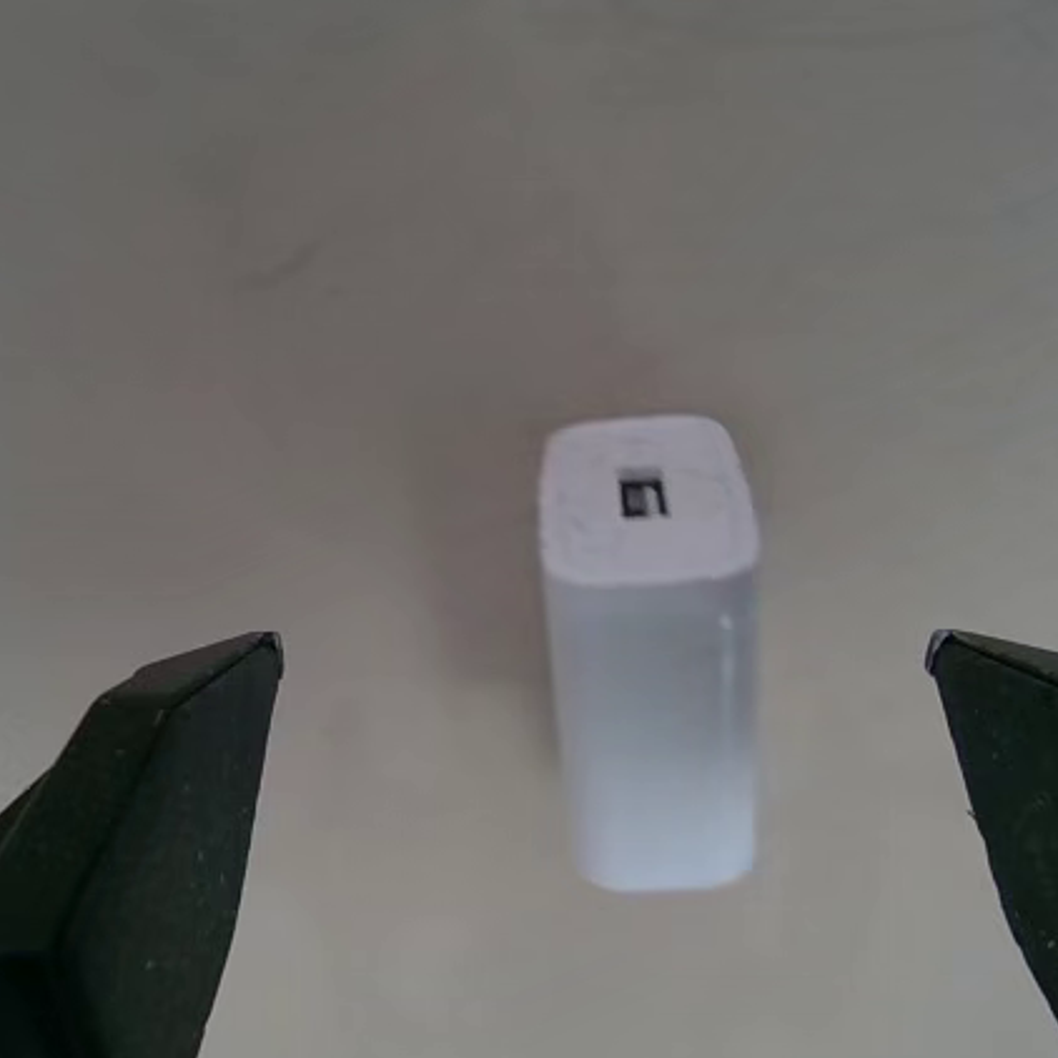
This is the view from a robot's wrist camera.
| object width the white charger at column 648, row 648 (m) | 0.022 |
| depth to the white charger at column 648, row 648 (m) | 0.105 |
